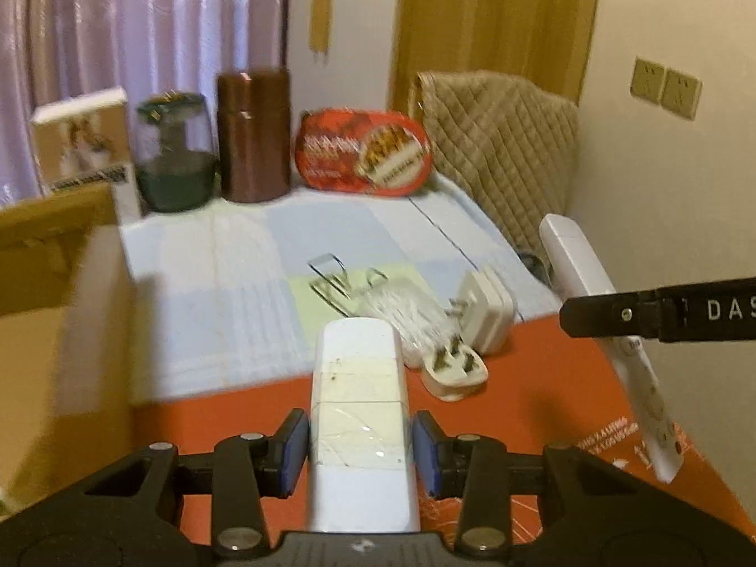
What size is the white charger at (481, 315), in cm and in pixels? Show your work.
Physical size ≈ 6.8 cm
Edges: (467, 344), (501, 278)
Apparent size = √((501 − 467)² + (344 − 278)²) = 74 px
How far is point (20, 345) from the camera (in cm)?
32.8
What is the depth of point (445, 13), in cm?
59.2
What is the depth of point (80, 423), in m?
0.177
